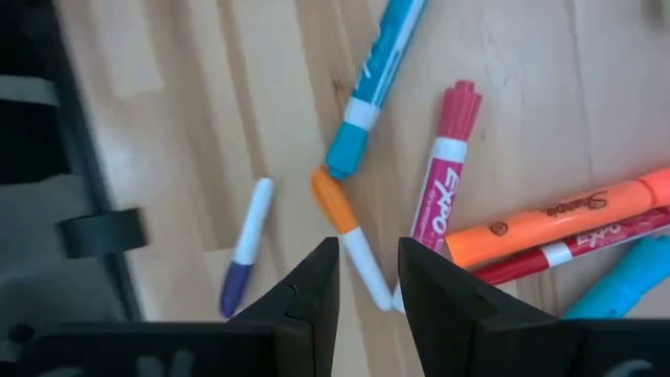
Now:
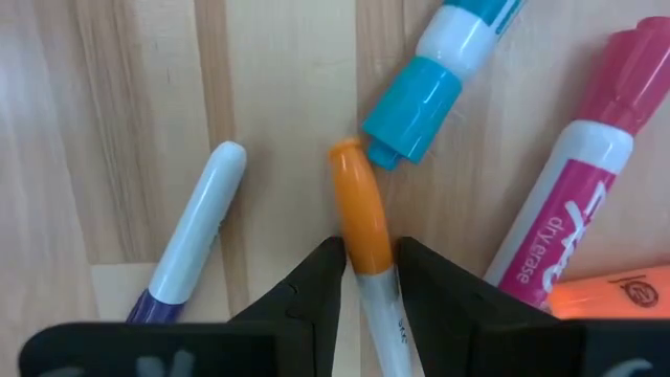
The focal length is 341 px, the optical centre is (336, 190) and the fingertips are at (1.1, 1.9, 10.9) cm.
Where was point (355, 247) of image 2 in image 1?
[333, 221]
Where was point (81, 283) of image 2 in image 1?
[199, 261]
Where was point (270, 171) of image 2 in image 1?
[285, 190]
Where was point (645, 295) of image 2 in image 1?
[501, 229]
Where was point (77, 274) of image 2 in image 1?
[198, 257]
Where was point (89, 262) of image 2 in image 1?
[204, 250]
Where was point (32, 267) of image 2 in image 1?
[179, 256]
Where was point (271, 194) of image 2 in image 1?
[288, 201]
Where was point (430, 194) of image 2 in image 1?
[373, 187]
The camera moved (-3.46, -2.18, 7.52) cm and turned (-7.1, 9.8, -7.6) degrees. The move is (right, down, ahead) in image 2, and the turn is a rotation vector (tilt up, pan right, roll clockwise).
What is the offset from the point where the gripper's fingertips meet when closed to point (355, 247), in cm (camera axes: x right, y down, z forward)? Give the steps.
In image 1: (333, 221)
Lens distortion: small
Without the rotation = (333, 221) rotated by (7.1, -9.8, 7.6) degrees = (273, 174)
Shift in x = 273 - 355 = -82 px
Pixels from centre = 273 - 336 = -63 px
Depth = (focal length · move right - pixels from centre · move ahead) / shift = (341 · (-3.46) - (-63) · 7.52) / (-82) = (-1179.86 - (-473.76)) / (-82) = -706.1 / (-82) = 8.6 cm
Right of the camera = (x - centre x) · depth / focal length = (355 - 336) · 8.6 / 341 = 0.5 cm
Down from the camera = (y - centre y) · depth / focal length = (247 - 190) · 8.6 / 341 = 1.4 cm
From the fingertips = (right, down, depth) - fingertips = (0.5, 1.4, 8.6) - (1.1, 1.9, 10.9) = (-0.6, -0.5, -2.3) cm
Would closing now pinch that exact spot? maybe
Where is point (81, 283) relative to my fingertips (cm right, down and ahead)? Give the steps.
In image 1: (199, 261)
Lens distortion: small
Without the rotation = (199, 261) rotated by (7.1, -9.8, 7.6) degrees = (122, 198)
Shift in y = 198 - 283 = -85 px
Pixels from centre = 198 - 190 = 8 px
Depth = (focal length · move down - pixels from centre · move ahead) / shift = (341 · (-2.18) - 8 · 7.52) / (-85) = (-743.38 - 60.16) / (-85) = -803.54 / (-85) = 9.5 cm
Right of the camera = (x - centre x) · depth / focal length = (81 - 336) · 9.5 / 341 = -7.1 cm
Down from the camera = (y - centre y) · depth / focal length = (283 - 190) · 9.5 / 341 = 2.6 cm
From the fingertips = (right, down, depth) - fingertips = (-7.1, 2.6, 9.5) - (1.1, 1.9, 10.9) = (-8.2, 0.7, -1.4) cm
Would closing now pinch that exact spot? no
